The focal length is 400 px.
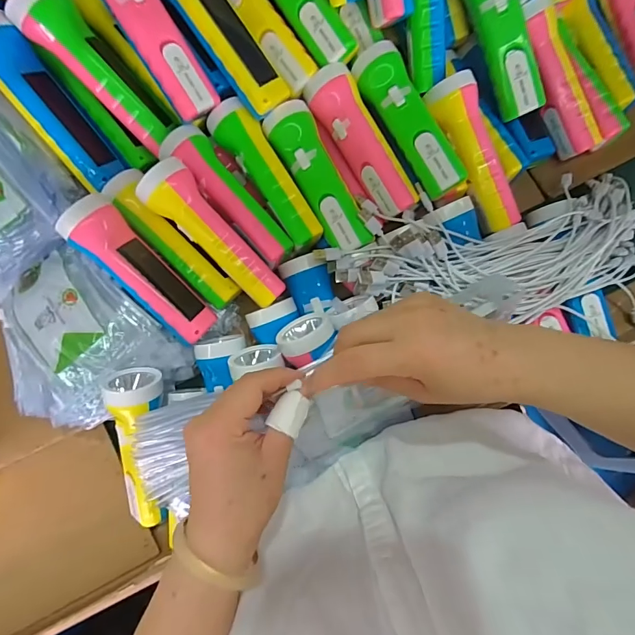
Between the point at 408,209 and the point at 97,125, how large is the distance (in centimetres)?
32.6

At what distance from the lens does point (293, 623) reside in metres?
0.241

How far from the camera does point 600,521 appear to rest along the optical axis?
22.9cm

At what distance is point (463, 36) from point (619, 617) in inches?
19.55

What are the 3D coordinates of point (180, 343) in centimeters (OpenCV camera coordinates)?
(-13.9, 2.6, 40.7)

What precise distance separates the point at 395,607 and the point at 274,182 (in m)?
0.355

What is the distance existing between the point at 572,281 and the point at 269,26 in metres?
0.396

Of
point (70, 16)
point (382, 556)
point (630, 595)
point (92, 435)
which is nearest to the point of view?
point (630, 595)

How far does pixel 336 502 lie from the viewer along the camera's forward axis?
34.9 centimetres

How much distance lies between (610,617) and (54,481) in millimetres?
507

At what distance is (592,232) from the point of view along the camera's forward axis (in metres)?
0.405

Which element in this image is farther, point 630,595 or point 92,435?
point 92,435

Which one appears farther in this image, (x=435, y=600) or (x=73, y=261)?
(x=73, y=261)

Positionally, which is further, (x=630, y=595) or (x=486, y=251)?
(x=486, y=251)

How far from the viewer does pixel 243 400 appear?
0.261 metres

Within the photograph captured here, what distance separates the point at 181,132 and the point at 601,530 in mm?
456

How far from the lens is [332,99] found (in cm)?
40.6

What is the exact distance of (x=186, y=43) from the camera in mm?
372

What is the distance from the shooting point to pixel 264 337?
42.0cm

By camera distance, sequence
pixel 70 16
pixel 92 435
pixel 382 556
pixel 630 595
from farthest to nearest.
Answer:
pixel 92 435
pixel 70 16
pixel 382 556
pixel 630 595

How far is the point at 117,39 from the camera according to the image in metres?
0.388

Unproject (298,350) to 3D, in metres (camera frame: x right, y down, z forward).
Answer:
(-0.017, 0.030, 0.365)

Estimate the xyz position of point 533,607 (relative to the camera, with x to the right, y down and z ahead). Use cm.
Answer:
(10.4, 13.9, 19.2)
